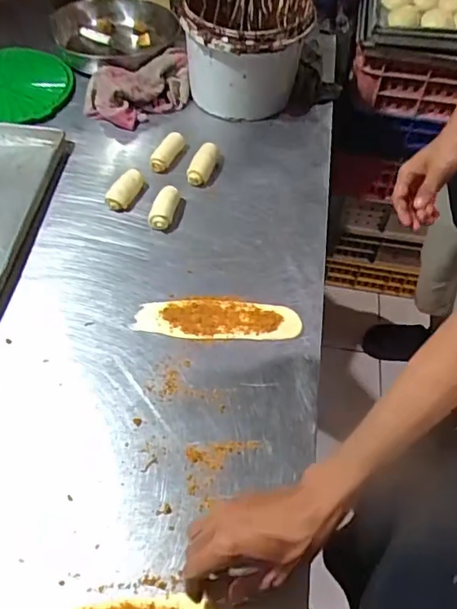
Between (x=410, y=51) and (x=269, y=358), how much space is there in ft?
2.669

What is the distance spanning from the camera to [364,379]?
1.572m

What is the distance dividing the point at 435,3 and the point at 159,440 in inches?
42.26

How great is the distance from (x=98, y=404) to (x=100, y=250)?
0.818ft

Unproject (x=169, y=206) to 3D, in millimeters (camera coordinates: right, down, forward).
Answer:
(-88, -147, 797)

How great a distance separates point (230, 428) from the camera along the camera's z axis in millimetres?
630

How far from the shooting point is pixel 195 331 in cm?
70.1

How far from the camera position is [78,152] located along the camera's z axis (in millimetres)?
900

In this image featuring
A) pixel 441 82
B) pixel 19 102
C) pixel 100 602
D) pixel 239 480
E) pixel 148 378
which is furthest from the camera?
pixel 441 82

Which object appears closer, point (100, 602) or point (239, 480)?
point (100, 602)

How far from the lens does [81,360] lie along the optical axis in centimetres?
67.2

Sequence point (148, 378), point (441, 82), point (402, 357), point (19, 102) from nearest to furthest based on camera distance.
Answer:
point (148, 378), point (19, 102), point (441, 82), point (402, 357)

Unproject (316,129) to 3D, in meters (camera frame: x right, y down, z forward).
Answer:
(0.159, -0.316, 0.964)

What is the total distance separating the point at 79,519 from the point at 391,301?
1.424 m

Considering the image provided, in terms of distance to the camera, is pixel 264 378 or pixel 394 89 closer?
pixel 264 378

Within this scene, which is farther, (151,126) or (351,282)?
(351,282)

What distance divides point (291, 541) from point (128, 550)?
0.190 metres

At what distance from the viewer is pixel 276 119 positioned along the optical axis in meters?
0.976

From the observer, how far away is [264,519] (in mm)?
469

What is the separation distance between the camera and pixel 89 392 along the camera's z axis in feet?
2.112

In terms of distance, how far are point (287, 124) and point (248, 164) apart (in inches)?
5.86

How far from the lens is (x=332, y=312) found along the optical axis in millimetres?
1764

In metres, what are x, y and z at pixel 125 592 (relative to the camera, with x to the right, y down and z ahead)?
(-0.103, 0.287, 0.526)
